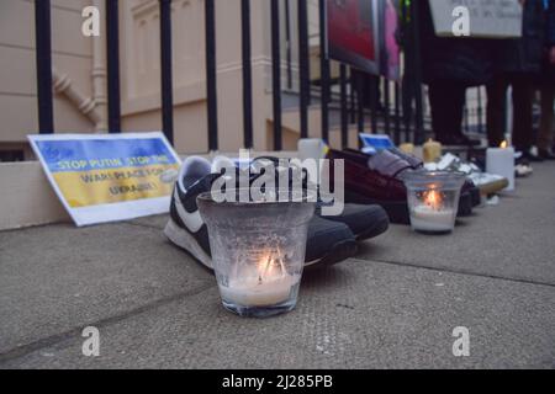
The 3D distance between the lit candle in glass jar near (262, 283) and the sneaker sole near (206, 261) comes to 0.163 meters.
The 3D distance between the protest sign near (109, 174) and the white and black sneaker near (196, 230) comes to 0.383 meters.
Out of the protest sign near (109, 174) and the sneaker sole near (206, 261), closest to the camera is the sneaker sole.
